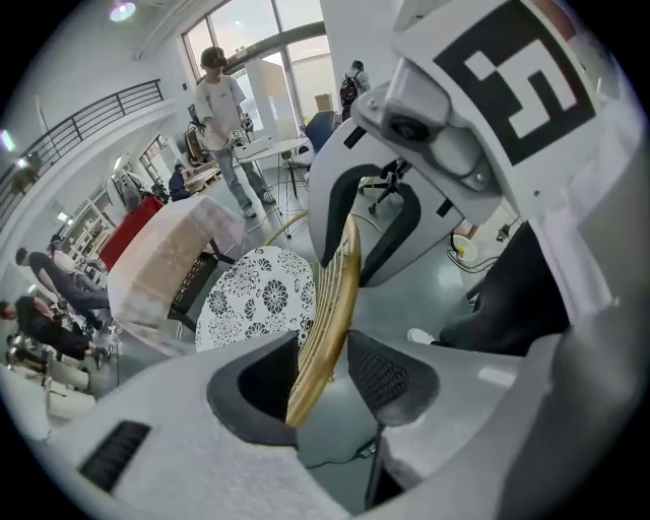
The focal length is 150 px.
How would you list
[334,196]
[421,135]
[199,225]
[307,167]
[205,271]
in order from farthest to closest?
[307,167], [205,271], [199,225], [334,196], [421,135]

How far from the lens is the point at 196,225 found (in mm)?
541

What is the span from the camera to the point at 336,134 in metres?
0.098

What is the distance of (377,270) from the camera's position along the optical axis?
0.129 metres

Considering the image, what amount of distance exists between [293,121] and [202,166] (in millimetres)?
2590

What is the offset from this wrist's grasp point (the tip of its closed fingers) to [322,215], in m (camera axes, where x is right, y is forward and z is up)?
(-0.010, 0.015, 0.088)

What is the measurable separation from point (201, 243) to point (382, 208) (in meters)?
1.414

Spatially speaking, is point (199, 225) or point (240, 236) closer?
point (199, 225)

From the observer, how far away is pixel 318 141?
1.354 meters

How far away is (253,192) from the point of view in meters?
2.017

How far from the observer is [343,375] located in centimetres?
72.0

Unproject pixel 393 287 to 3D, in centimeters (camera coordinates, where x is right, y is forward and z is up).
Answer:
(45.0, 94.7, -20.5)

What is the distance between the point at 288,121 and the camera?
239.3cm

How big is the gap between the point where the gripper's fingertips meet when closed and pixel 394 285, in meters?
0.967

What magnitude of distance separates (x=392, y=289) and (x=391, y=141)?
3.230ft

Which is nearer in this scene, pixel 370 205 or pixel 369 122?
pixel 369 122

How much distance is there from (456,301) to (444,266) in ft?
0.902

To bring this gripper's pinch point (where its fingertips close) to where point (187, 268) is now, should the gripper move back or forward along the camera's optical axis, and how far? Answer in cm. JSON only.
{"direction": "forward", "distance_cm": 42.3}

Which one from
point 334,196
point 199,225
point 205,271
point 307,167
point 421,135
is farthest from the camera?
point 307,167

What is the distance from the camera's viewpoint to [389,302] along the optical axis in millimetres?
896

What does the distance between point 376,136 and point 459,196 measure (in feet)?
0.246

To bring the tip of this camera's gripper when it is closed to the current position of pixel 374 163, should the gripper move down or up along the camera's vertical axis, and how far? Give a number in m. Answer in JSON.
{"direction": "up", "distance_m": 0.122}

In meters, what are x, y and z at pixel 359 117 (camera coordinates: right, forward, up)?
(0.024, 0.086, 0.100)

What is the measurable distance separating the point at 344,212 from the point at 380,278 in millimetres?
66

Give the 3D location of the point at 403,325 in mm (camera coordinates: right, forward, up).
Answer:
(462, 800, -405)

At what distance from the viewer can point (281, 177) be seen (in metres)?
2.239

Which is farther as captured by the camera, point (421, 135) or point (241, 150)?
point (241, 150)
